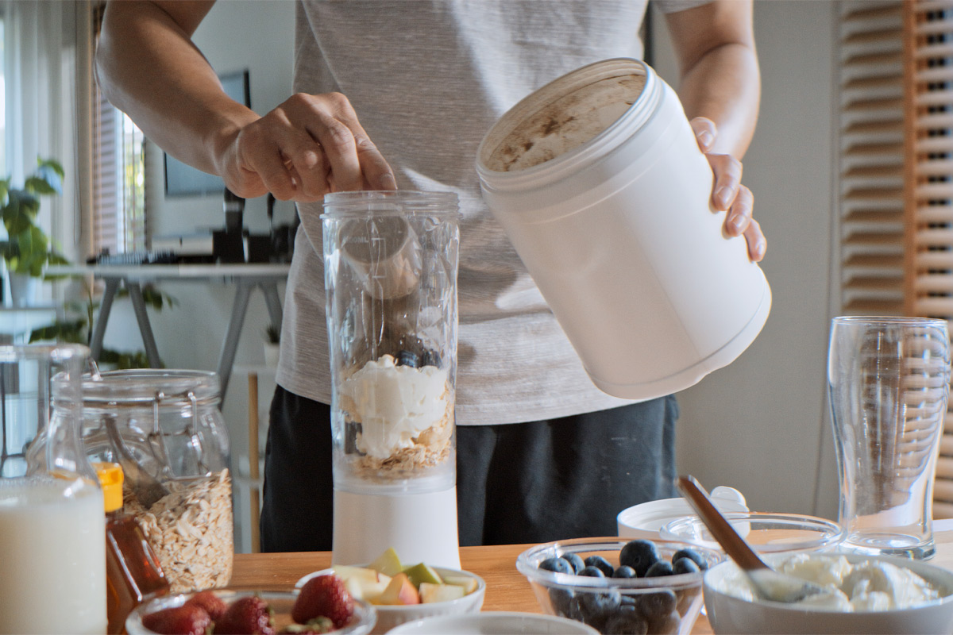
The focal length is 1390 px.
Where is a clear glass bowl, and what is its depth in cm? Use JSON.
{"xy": [762, 533], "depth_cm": 93.6}
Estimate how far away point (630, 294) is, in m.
0.931
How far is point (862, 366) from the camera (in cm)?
93.5
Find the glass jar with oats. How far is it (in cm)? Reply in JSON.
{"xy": [167, 464], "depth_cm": 93.3}
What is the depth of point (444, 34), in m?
1.187
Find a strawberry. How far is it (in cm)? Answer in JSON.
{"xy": [324, 601], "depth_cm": 75.1}
